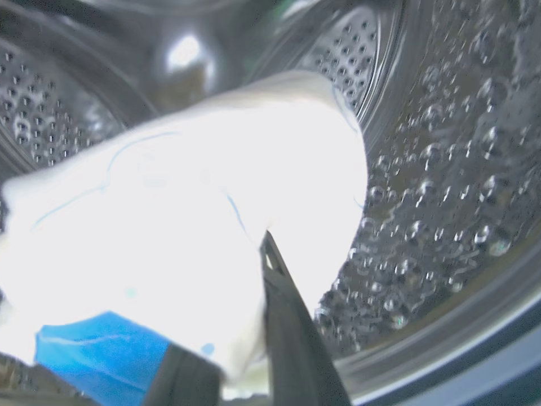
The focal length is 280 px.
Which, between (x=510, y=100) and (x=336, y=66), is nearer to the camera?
(x=510, y=100)

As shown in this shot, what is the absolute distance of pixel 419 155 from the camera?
33.1cm

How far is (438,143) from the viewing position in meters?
0.313

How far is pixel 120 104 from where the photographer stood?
0.923 feet

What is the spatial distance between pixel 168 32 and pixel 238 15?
72 millimetres

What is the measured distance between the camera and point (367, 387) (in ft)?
0.613

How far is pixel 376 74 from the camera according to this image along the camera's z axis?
0.360 m

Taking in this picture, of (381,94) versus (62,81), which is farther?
(381,94)

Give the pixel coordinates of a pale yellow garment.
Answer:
(177, 214)

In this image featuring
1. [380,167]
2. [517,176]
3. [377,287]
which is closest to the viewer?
[517,176]

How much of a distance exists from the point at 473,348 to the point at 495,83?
237 mm

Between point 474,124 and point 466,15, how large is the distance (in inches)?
4.41

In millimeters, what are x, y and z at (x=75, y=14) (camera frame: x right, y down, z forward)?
(-181, -176, 228)

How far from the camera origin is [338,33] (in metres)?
0.321

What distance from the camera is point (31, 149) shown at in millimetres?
291

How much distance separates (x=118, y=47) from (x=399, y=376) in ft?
1.179

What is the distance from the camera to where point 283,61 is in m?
0.315

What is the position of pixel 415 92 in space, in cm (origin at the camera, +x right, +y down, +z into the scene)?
(17.8, -13.6, 34.5)
